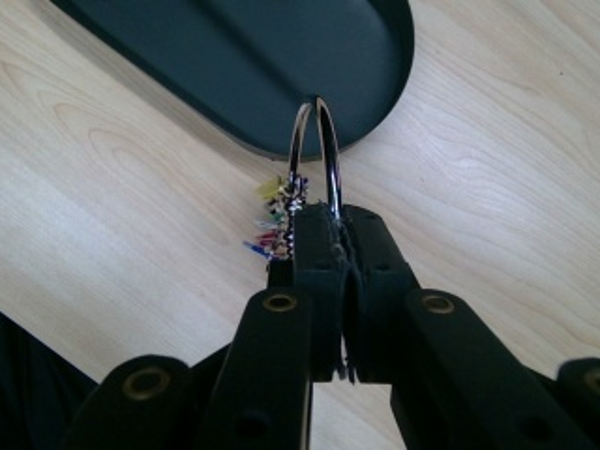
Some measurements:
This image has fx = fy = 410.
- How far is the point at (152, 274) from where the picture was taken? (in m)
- That's 0.291 m.
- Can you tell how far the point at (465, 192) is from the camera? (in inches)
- That's 11.8 in.
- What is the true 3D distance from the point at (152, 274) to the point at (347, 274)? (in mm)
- Looks like 236 mm.
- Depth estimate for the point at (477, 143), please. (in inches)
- Approximately 11.8 in.
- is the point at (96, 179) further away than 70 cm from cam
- No.
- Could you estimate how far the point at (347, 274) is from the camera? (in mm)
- 87 mm or so.
